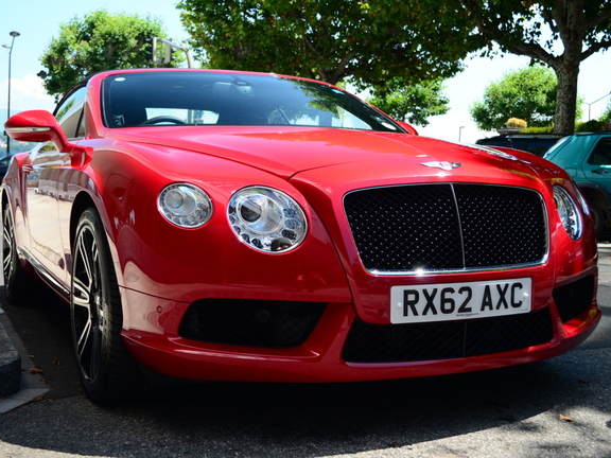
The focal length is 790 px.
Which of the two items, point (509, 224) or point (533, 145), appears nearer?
point (509, 224)

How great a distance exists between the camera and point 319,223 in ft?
8.64

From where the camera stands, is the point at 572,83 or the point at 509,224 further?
the point at 572,83

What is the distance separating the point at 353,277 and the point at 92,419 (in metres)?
1.15

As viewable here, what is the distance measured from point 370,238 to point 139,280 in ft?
2.64

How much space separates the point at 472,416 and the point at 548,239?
0.73 m

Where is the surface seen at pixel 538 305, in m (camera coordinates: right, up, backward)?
(0.85, -0.28, -2.90)

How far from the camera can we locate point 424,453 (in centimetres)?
259

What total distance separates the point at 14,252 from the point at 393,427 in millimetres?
3511

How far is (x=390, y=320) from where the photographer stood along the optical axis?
8.65 feet

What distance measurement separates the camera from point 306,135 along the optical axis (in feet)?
11.1

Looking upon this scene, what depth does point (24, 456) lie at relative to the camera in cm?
260

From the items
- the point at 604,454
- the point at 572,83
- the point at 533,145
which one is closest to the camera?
the point at 604,454

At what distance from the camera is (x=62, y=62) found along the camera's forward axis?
5552 cm

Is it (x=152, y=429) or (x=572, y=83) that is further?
(x=572, y=83)

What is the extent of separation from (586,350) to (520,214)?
1.53 metres

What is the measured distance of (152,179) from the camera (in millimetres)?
2735

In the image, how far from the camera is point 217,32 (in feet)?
90.5

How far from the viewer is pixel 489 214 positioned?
2.88 metres

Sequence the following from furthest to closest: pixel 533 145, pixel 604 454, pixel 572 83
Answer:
pixel 572 83 > pixel 533 145 > pixel 604 454

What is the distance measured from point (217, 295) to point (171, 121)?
141cm

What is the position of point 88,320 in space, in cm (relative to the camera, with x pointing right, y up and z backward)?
(-90, -38, -326)

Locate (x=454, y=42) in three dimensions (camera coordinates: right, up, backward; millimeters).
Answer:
(3504, 4379, -18611)
